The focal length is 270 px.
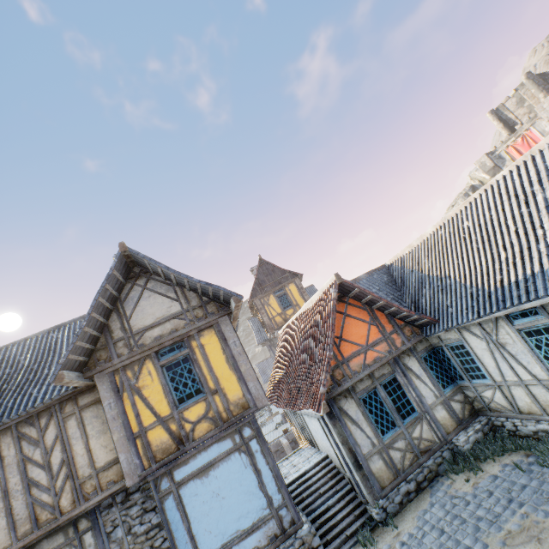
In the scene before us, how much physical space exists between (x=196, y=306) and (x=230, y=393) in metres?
2.86

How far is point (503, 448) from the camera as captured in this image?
7410mm

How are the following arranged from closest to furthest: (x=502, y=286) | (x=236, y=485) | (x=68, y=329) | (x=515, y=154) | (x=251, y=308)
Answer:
(x=502, y=286) < (x=236, y=485) < (x=68, y=329) < (x=251, y=308) < (x=515, y=154)

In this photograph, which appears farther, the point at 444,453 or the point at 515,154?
the point at 515,154

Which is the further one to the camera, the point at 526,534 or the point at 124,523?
the point at 124,523

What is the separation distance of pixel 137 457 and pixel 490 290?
10.1m

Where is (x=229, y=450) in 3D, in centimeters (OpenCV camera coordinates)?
(-123, 482, 750)

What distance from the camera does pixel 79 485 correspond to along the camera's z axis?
7.40 m

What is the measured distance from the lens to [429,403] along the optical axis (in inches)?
346

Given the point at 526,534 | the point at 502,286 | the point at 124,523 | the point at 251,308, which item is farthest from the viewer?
the point at 251,308

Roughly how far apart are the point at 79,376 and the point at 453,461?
428 inches

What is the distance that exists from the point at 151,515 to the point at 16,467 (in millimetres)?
3820

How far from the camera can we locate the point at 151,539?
770 cm

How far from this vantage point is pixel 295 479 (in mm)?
8977

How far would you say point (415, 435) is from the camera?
8375mm

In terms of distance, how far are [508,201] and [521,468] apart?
6591mm

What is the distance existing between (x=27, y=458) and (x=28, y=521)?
1.43 metres

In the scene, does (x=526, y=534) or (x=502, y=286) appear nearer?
(x=526, y=534)

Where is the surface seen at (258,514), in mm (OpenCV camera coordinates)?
(-411, 6206, 7105)

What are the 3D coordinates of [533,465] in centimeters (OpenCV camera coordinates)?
(619, 455, 655)

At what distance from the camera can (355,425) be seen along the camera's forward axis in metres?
8.17

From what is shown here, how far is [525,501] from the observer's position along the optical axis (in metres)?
5.81

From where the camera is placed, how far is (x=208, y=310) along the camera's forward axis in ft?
29.4
